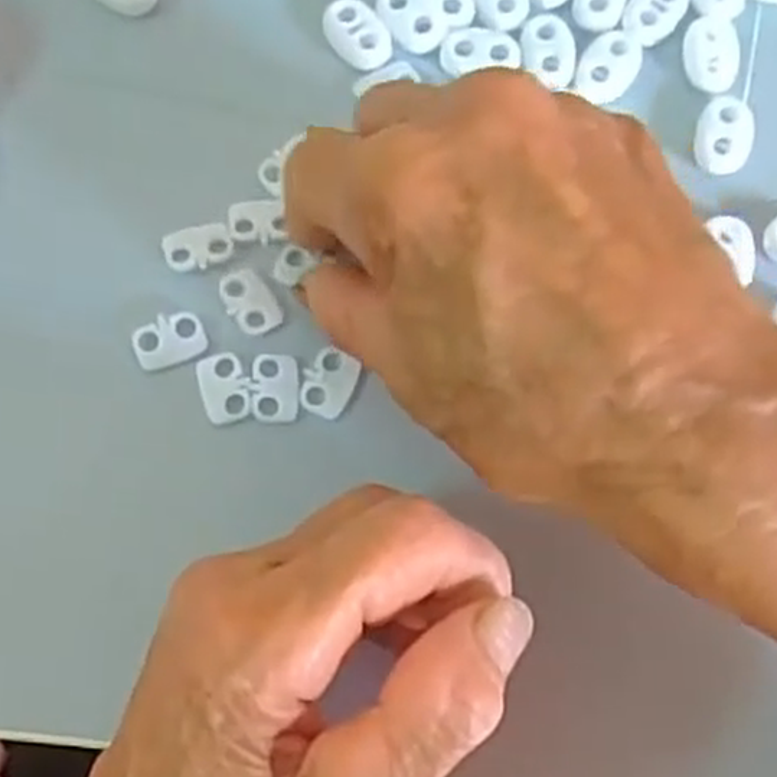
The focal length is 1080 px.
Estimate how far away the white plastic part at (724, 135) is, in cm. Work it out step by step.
Endpoints: (723, 95), (723, 176)
True size ≈ 2.2 cm
Size in the image = 176 − 95 = 81 px
Depth = focal length × true size ÷ size in the image = 1080 × 2.2 ÷ 81 = 29.3 cm
